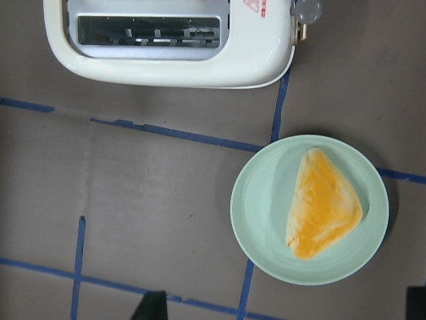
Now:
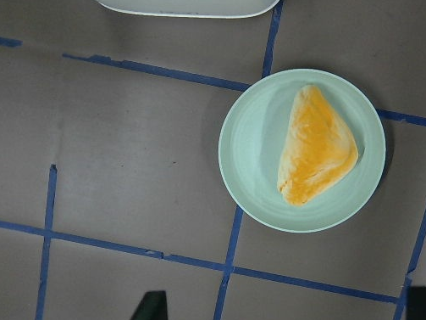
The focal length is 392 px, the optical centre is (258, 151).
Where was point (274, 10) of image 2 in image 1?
[282, 79]
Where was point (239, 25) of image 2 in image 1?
[249, 92]
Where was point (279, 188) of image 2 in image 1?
[287, 243]
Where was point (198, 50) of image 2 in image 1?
[212, 115]
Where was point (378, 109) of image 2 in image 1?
[383, 170]
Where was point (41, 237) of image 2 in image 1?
[72, 280]
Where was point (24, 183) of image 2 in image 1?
[57, 232]
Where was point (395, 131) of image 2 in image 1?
[399, 190]
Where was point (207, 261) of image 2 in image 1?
[221, 307]
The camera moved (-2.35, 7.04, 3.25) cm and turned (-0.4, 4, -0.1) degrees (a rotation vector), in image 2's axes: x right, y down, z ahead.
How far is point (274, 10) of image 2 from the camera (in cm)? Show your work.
Match in image 1: (282, 79)
Lens distortion: small
Corrected for the turn = (282, 79) rotated by (0.4, -4, 0.1) degrees = (255, 76)
Parallax in y = 76 - 10 = 66 px
Pixels from centre = 76 - 151 = -75 px
Depth = (focal length * move down - pixels from centre * move ahead) / parallax = (392 * 7.04 - (-75) * 3.25) / 66 = (2759.68 - (-243.75)) / 66 = 3003.43 / 66 = 45.5 cm
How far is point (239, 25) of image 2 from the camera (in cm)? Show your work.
Match in image 1: (249, 92)
Lens distortion: small
Corrected for the turn = (249, 92) rotated by (0.4, -4, 0.1) degrees = (222, 89)
Parallax in y = 89 - 25 = 64 px
Pixels from centre = 89 - 151 = -62 px
Depth = (focal length * move down - pixels from centre * move ahead) / parallax = (392 * 7.04 - (-62) * 3.25) / 64 = (2759.68 - (-201.5)) / 64 = 2961.18 / 64 = 46.3 cm
